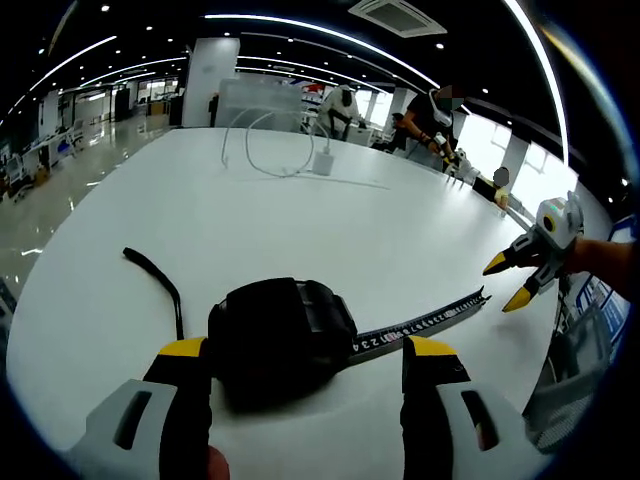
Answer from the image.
| farther from lens, the spot at pixel (391, 68) or the spot at pixel (368, 276) | spot at pixel (391, 68) |
| the spot at pixel (282, 117) z distance from camera (m) | 1.012 |
| range the spot at pixel (185, 170) to the spot at pixel (391, 68) (m) | 5.913 |
| distance camera to the spot at pixel (363, 152) (m) | 0.973 |
| the spot at pixel (185, 170) depth value (m) | 0.385 |
| the spot at pixel (472, 121) compared to the spot at pixel (472, 339), nearer | spot at pixel (472, 339) |
| 3D dist the spot at pixel (282, 117) to the spot at pixel (472, 121) (m) | 5.821 |
